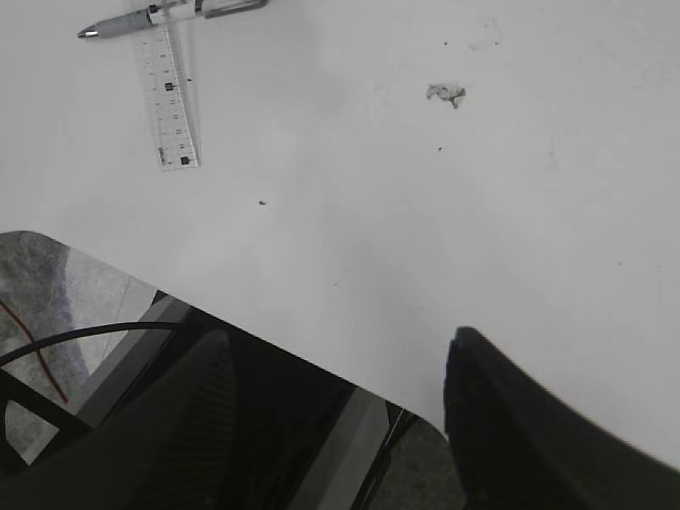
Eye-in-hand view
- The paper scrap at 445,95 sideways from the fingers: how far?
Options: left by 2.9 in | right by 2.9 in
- right by 2.9 in
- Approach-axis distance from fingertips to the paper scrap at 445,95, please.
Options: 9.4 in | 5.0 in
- 9.4 in
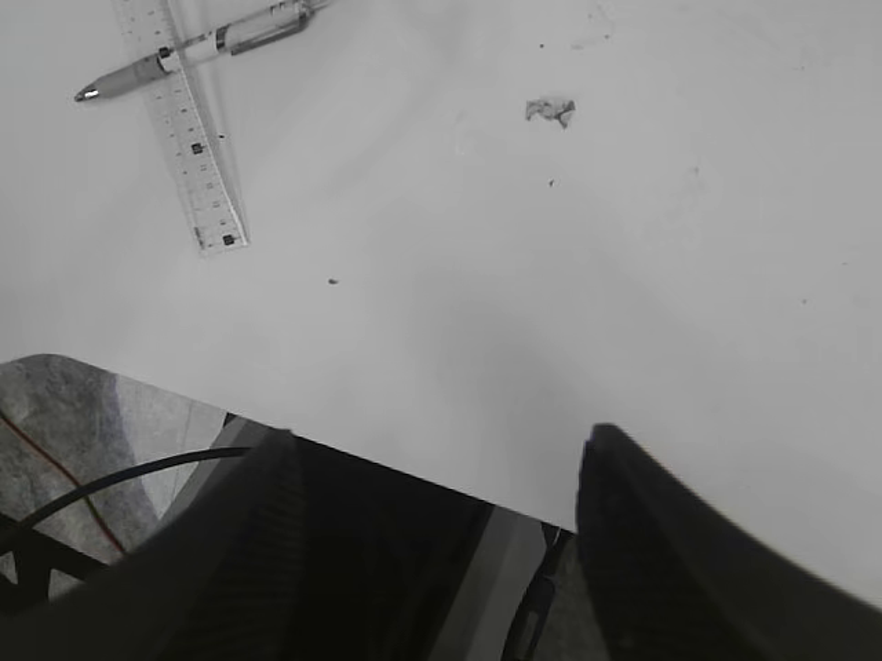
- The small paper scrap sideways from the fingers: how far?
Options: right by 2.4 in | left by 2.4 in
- right by 2.4 in
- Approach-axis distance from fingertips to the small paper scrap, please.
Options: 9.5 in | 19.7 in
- 9.5 in
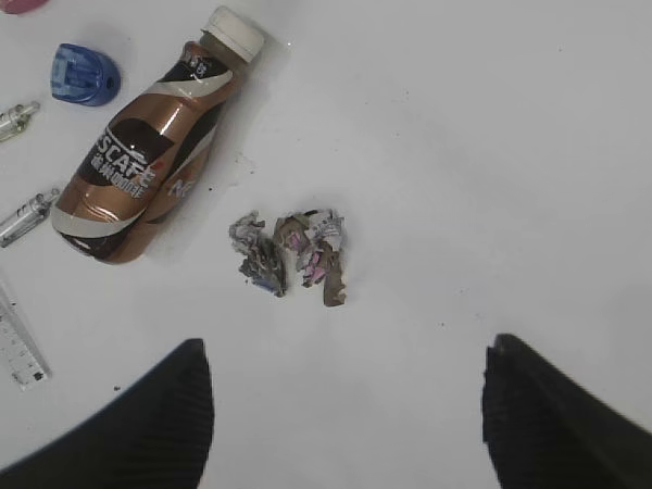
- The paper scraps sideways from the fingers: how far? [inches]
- Left by 0.6 in.
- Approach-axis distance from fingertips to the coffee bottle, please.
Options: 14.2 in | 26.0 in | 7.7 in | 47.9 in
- 7.7 in
